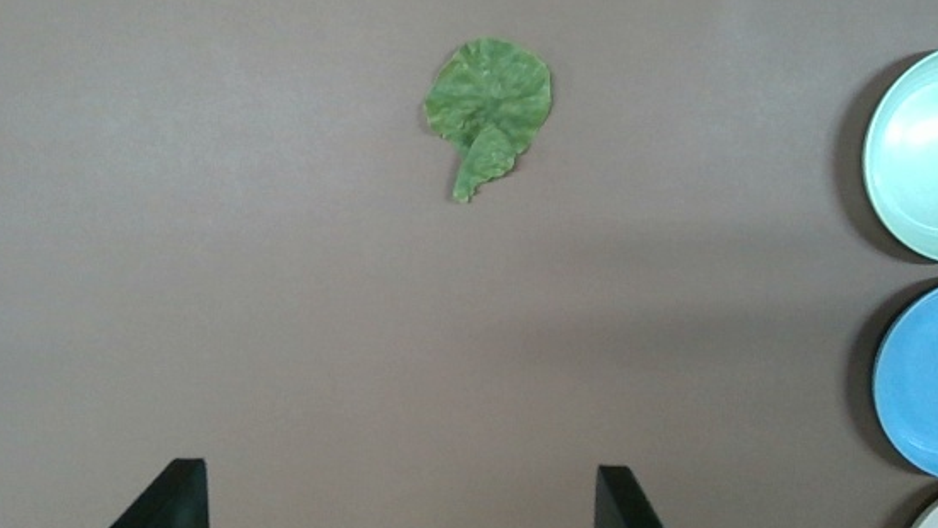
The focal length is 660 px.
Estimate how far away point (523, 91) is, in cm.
59.6
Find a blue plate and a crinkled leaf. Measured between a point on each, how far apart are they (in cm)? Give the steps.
Blue plate: at (928, 368), depth ≈ 62.3 cm
Crinkled leaf: at (491, 99), depth ≈ 59.8 cm
Offset in the image plane ≈ 48.8 cm
Depth offset = 62.3 - 59.8 = 2.5 cm
Distance = sqrt(offset in the image plane^2 + depth offset^2) = sqrt(48.8^2 + 2.5^2) = 48.9 cm
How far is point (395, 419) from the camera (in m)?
0.63
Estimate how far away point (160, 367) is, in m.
0.63
